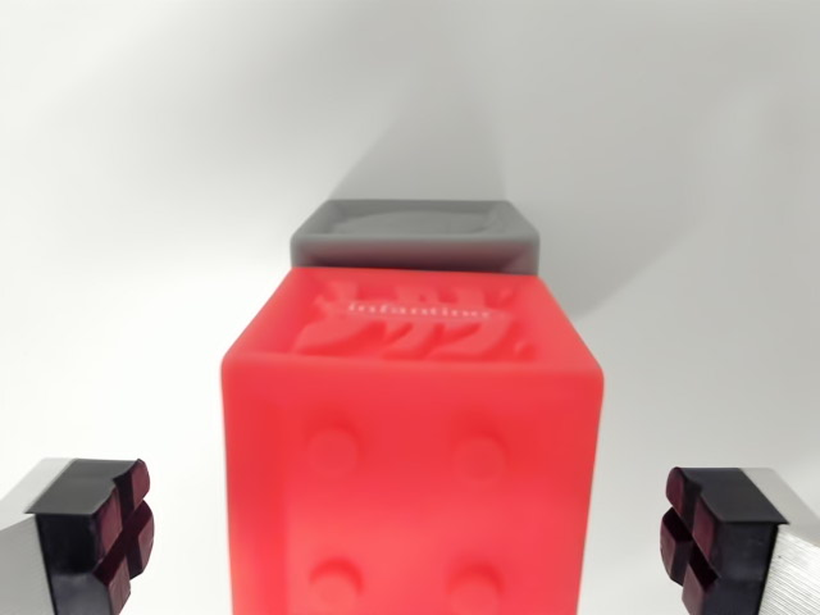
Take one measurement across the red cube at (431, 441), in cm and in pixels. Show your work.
True size ≈ 5.4 cm
Endpoints: (227, 441), (595, 441)
Size in the image = 595 - 227 = 368 px
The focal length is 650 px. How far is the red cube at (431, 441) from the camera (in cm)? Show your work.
Depth = focal length · true size / size in the image = 650 · 5.4 / 368 = 9.5 cm
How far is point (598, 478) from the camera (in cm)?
21.6
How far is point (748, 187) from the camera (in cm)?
18.8
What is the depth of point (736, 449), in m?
0.21
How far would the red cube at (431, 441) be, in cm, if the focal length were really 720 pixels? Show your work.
Depth = focal length · true size / size in the image = 720 · 5.4 / 368 = 10.6 cm
